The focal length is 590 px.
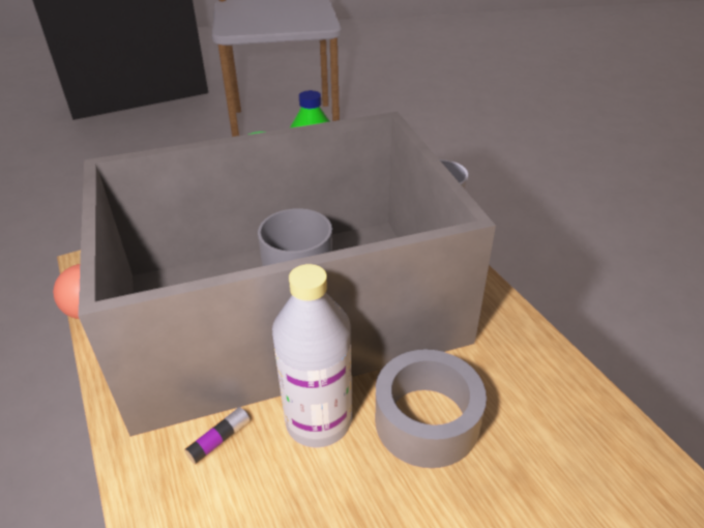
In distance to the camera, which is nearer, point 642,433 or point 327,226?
point 642,433

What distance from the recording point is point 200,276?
2.533 ft

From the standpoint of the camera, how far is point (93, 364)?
0.67m

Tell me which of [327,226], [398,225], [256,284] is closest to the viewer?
[256,284]

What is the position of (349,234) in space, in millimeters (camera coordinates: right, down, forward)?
(-4, -42, 838)

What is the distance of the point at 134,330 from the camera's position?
513 mm

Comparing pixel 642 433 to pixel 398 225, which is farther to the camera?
pixel 398 225

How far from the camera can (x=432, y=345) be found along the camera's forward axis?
0.66m

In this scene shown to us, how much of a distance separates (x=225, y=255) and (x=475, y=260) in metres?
0.36

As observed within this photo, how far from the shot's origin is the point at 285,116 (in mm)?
2528

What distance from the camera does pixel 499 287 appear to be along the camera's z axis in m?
0.76

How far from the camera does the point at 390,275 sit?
570mm

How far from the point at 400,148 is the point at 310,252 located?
19.4 centimetres

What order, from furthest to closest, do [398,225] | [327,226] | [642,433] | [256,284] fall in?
[398,225] → [327,226] → [642,433] → [256,284]

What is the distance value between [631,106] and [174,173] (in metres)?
2.44

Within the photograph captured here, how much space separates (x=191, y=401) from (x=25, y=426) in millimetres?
994

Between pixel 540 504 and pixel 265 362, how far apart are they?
0.943 feet

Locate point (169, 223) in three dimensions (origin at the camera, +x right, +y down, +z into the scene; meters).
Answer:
(-0.228, -0.051, 0.744)

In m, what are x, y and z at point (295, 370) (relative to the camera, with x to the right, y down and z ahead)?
(-0.048, 0.091, 0.511)

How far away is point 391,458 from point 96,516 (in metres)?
0.89

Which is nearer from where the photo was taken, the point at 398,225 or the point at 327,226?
the point at 327,226

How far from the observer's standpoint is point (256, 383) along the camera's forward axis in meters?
0.60

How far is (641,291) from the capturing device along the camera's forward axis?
1.68m
